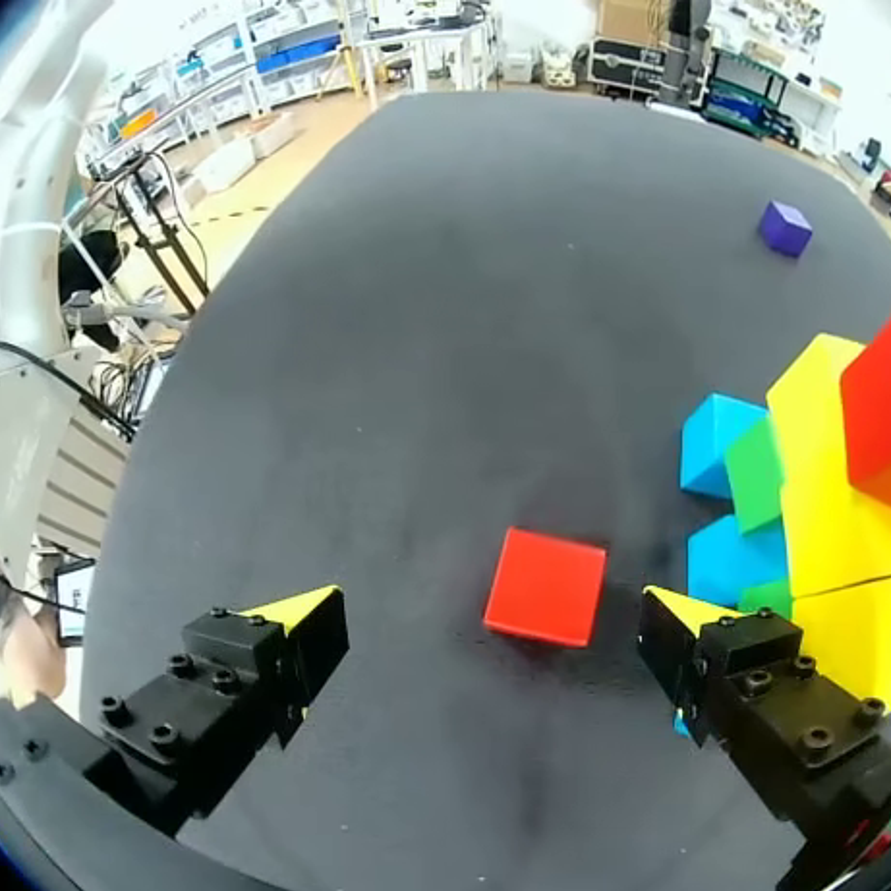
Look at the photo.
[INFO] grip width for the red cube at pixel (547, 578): 3.0 cm
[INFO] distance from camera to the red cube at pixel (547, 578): 11.2 cm
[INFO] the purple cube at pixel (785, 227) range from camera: 21.3 cm
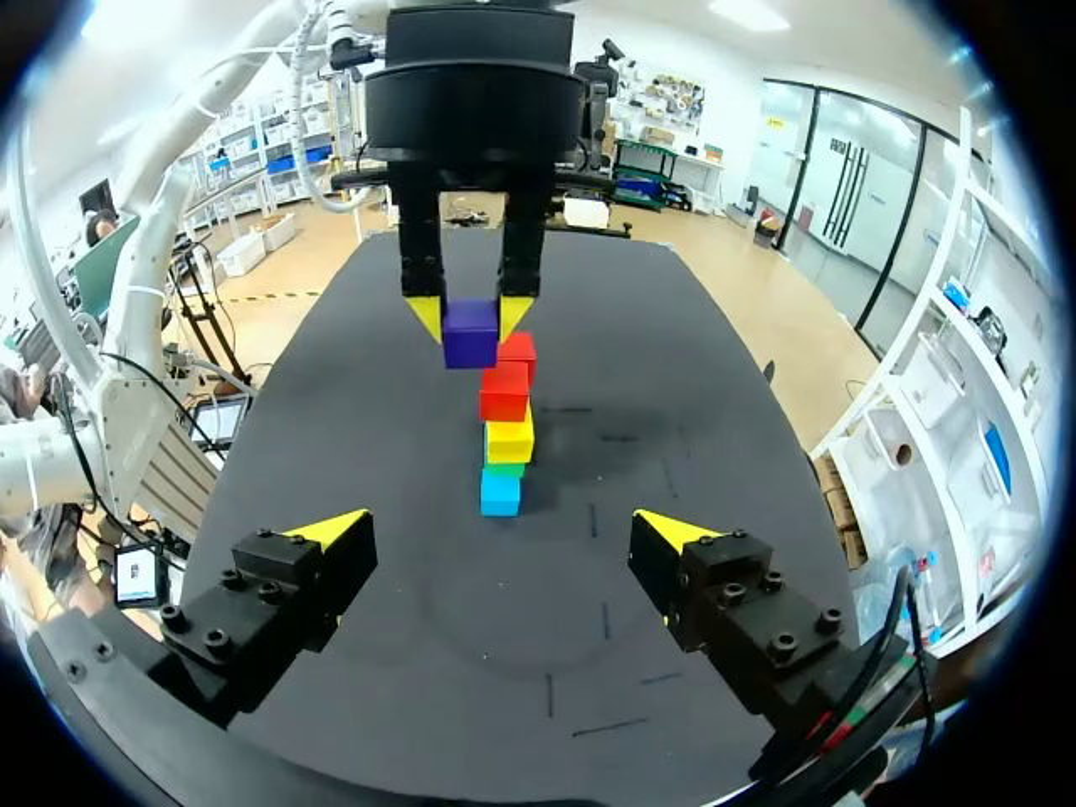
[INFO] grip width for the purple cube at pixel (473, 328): 3.0 cm
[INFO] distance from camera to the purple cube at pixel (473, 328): 19.1 cm
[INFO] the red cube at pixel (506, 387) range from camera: 22.6 cm
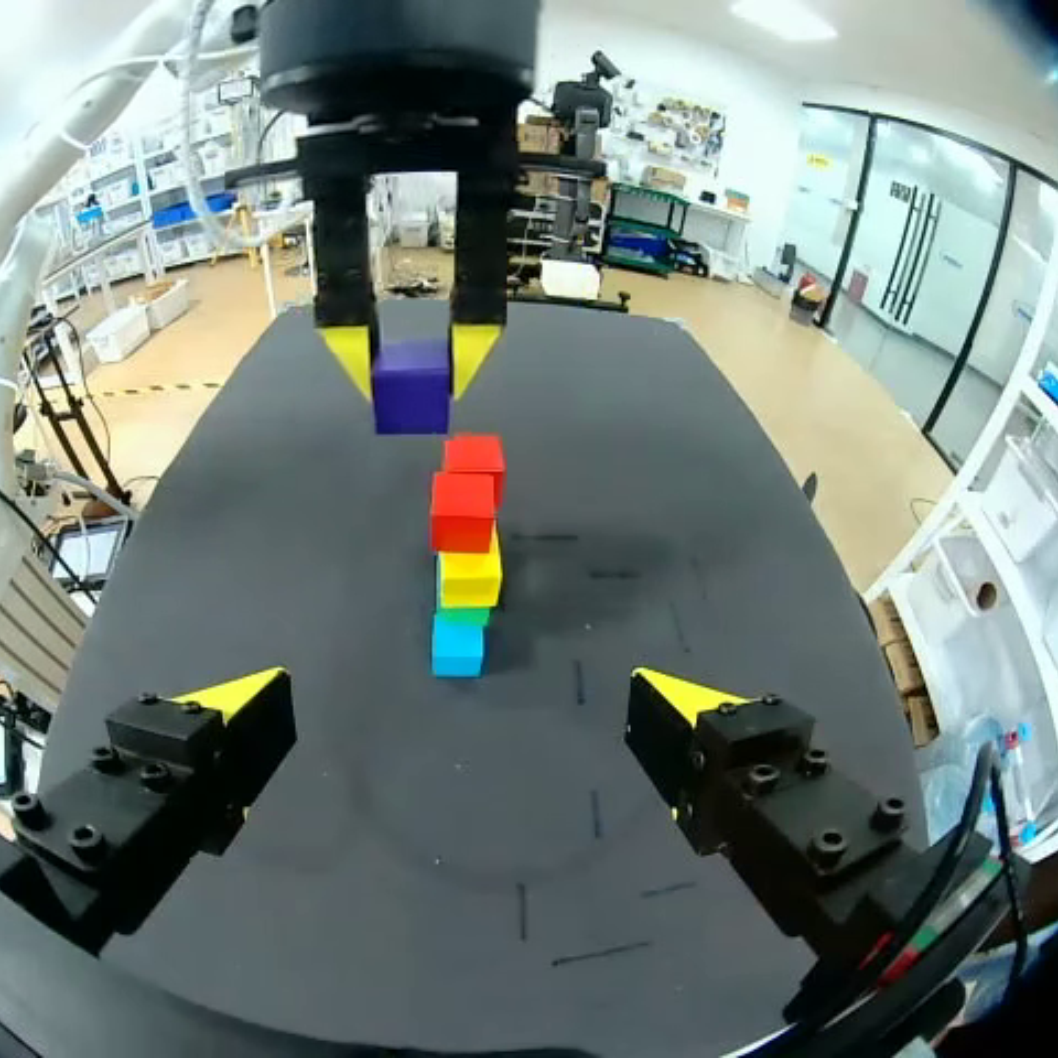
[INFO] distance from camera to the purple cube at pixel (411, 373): 17.1 cm
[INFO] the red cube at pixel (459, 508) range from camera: 22.6 cm
